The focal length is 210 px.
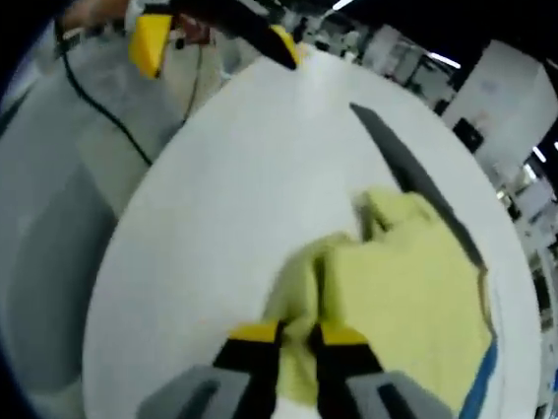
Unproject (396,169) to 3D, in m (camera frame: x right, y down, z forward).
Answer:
(0.198, -0.072, 0.307)

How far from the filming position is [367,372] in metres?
0.052

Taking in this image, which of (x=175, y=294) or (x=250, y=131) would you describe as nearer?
(x=175, y=294)

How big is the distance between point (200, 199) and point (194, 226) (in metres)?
0.029

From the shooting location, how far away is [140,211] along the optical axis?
16.1cm

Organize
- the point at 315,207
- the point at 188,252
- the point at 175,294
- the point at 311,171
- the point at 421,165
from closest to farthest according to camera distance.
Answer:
the point at 175,294
the point at 188,252
the point at 315,207
the point at 311,171
the point at 421,165

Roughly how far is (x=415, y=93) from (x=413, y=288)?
6.022 meters

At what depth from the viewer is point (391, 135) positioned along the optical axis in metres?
0.400

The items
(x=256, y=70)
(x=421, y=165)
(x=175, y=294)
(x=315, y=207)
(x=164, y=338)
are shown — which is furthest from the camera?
(x=256, y=70)

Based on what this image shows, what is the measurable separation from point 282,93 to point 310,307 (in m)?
0.408

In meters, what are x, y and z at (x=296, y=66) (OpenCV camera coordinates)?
(0.012, -0.123, 0.145)

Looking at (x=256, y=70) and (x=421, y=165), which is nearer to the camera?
(x=421, y=165)

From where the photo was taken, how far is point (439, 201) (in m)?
0.287

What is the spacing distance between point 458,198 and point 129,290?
0.573 metres

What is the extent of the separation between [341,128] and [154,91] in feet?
1.001

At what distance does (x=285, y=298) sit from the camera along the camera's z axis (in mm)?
132

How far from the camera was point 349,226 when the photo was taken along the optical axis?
0.673 feet

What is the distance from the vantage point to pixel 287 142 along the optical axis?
270 millimetres

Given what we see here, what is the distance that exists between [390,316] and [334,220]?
0.113 meters

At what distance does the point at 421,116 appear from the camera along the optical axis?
0.726m

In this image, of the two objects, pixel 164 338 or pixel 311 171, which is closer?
pixel 164 338

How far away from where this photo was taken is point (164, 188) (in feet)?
0.596

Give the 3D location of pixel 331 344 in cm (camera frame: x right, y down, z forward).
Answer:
(2.3, 6.1, 7.7)
